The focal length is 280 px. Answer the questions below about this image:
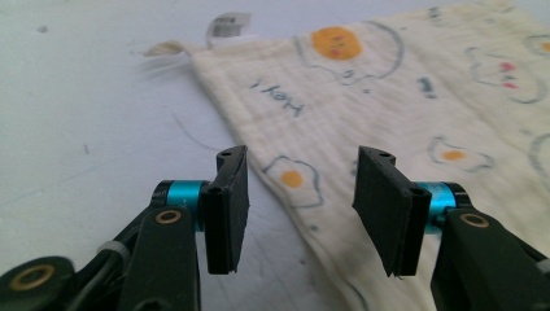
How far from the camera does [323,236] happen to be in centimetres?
12.0

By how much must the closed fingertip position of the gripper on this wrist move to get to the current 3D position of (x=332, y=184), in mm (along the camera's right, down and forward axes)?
(18, 7, 22)

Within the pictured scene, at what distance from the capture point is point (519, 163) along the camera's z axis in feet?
0.517

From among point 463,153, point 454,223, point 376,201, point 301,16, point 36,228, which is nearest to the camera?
point 454,223

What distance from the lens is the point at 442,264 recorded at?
69 mm

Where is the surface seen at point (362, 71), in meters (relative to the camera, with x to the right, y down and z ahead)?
(0.058, -0.056, 0.186)

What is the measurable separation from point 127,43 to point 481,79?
0.789 feet

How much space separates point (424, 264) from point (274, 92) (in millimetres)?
114

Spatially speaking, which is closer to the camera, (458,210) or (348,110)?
(458,210)

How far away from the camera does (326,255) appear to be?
11.6 centimetres

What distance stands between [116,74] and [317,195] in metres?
0.130

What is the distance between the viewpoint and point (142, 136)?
0.138 metres

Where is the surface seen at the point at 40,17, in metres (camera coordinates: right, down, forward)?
(-0.150, -0.089, 0.179)

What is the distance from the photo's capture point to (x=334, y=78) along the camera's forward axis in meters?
0.179

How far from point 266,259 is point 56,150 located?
10.7cm

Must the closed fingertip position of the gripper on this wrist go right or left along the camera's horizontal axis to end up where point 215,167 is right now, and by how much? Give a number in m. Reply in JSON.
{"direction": "left", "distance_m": 0.037}

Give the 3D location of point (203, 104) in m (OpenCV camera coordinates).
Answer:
(-0.040, -0.028, 0.154)

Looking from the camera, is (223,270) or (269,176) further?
(269,176)

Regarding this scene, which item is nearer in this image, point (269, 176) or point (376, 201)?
point (376, 201)

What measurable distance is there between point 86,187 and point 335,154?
0.380 ft

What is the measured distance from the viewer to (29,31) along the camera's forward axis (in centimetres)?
17.0

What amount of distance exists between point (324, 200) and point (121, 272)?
0.089 meters

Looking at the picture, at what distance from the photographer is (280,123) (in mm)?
153

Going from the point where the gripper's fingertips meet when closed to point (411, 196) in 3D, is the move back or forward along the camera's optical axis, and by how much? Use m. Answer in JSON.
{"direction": "back", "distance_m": 0.043}

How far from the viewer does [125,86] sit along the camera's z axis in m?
0.155

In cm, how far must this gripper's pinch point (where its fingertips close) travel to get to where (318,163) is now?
3.0

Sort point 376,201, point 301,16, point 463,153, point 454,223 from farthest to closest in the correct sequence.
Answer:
point 301,16 > point 463,153 > point 376,201 > point 454,223
